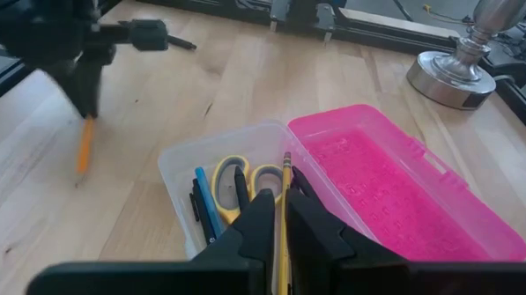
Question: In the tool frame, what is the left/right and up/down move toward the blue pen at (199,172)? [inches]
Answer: 2.5 in left, 2.0 in down

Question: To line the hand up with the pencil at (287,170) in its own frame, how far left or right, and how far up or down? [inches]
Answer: 0.8 in right, 2.1 in down

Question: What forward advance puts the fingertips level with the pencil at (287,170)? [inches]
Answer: 6.4 in

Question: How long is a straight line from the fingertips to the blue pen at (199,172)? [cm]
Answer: 17.1 cm

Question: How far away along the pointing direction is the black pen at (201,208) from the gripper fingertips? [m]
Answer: 0.123 m

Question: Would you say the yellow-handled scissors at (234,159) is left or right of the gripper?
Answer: left

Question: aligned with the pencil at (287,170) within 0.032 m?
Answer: nope

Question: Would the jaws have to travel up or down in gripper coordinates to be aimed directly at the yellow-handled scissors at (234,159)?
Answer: down

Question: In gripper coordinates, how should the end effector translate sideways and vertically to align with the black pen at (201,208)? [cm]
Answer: 5.8 cm left, 7.3 cm down

